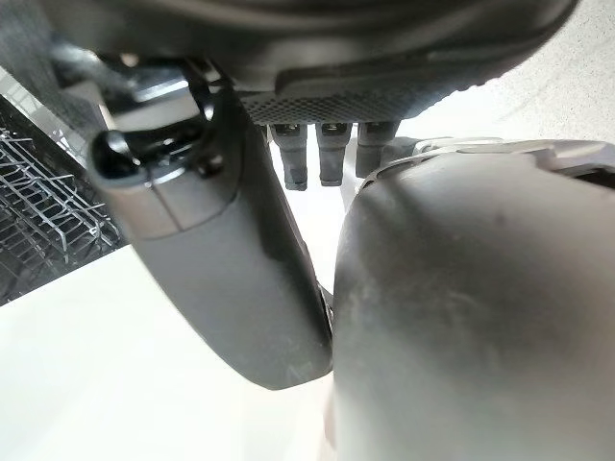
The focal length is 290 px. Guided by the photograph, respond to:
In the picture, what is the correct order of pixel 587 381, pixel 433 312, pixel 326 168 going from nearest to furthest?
pixel 587 381, pixel 433 312, pixel 326 168

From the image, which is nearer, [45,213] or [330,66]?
[330,66]

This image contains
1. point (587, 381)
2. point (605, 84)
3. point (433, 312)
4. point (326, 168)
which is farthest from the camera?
point (605, 84)

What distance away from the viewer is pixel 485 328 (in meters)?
0.072

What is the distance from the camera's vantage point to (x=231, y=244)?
0.221 feet

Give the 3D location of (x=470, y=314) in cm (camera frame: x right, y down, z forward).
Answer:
(4.2, 1.9, 7.5)

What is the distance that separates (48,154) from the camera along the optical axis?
614 millimetres

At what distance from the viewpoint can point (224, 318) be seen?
8.1cm

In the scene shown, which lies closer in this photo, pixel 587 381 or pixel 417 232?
pixel 587 381

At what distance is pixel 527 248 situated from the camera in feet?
0.253

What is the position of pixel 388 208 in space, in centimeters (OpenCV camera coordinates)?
(3.1, -1.2, 11.0)

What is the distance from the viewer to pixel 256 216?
0.067 m

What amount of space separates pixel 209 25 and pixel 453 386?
0.087 m

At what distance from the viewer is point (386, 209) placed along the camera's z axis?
110mm

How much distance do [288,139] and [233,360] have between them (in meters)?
0.101

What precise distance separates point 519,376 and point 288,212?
64 mm

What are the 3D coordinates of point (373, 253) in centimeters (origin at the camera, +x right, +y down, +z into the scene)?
(2.4, 0.5, 10.4)

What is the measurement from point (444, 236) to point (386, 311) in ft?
0.108

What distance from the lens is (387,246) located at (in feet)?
0.338

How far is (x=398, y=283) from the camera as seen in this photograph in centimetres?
9.3

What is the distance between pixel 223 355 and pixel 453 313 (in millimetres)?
69

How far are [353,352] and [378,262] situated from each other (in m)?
0.033

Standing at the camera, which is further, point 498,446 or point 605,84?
point 605,84
